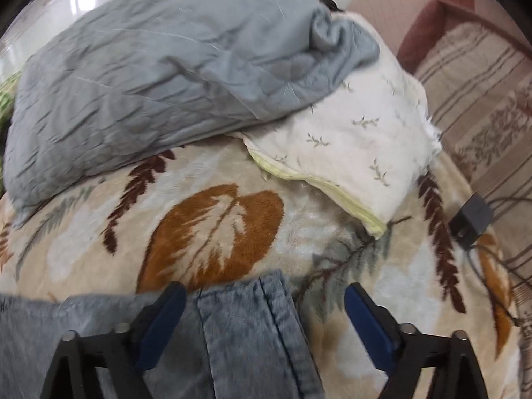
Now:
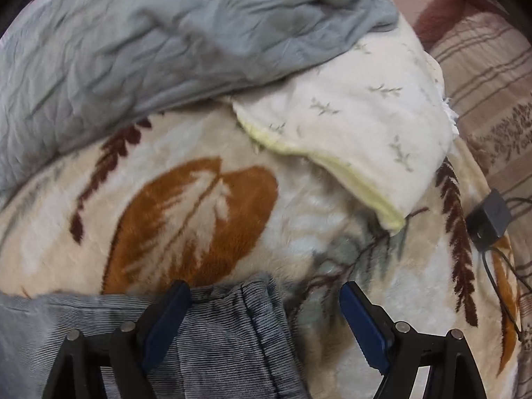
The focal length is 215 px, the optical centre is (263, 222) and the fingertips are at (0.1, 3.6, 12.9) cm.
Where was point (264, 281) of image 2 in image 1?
[277, 273]
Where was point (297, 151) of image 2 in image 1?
[297, 177]
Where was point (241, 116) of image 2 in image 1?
[250, 149]
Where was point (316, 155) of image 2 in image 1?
[313, 179]
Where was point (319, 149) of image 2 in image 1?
[314, 175]
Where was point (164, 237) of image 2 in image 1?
[192, 247]
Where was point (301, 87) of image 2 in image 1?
[299, 124]
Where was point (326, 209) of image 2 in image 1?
[322, 222]
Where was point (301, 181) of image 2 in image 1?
[302, 201]
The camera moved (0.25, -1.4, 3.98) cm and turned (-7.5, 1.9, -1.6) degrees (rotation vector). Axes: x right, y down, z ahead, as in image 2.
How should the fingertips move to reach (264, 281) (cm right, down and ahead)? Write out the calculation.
In image 1: (277, 273)
Lens distortion: small
Without the rotation = (277, 273) rotated by (7.5, -1.9, 1.6) degrees = (269, 244)
Parallax in y = 244 − 281 = -37 px
Pixels from centre = 244 − 222 = 22 px
Depth = (focal length × move down − pixels from centre × move ahead) / parallax = (215 × (-1.4) − 22 × 3.98) / (-37) = (-301 − 87.56) / (-37) = -388.56 / (-37) = 10.5 cm
Right of the camera = (x − centre x) × depth / focal length = (264 − 263) × 10.5 / 215 = 0.0 cm
Down from the camera = (y − centre y) × depth / focal length = (281 − 222) × 10.5 / 215 = 2.9 cm
Offset = (right, down, depth) − fingertips = (0.0, 2.9, 10.5) − (0.1, 3.6, 12.9) = (-0.1, -0.7, -2.4) cm
Between the fingers? maybe
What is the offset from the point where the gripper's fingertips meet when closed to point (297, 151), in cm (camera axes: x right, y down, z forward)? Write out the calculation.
In image 1: (297, 177)
Lens distortion: small
Without the rotation = (297, 177) rotated by (7.5, -1.9, 1.6) degrees = (293, 148)
Parallax in x = 293 − 297 = -4 px, too small to triangulate
Depth by eye ≈ 15.4 cm
Right of the camera ≈ 2.6 cm
Down from the camera ≈ -5.4 cm
Offset = (right, down, depth) − fingertips = (2.6, -5.4, 15.4) − (0.1, 3.6, 12.9) = (2.5, -9.0, 2.5) cm
Between the fingers? no
